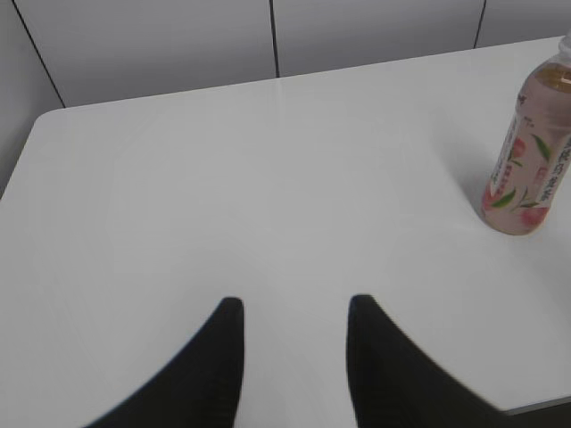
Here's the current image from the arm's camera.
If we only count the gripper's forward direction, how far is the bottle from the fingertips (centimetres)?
28.7 cm.
